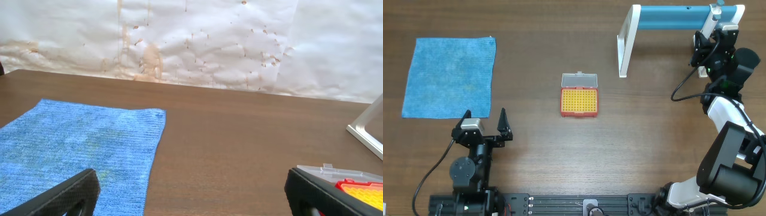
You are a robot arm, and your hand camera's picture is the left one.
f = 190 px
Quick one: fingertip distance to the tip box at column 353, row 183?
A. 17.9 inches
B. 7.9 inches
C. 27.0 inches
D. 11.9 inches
D. 11.9 inches
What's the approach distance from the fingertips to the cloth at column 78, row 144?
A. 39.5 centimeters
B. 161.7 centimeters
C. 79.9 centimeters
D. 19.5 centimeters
D. 19.5 centimeters
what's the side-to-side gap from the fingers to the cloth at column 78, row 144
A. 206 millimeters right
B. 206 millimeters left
B. 206 millimeters left
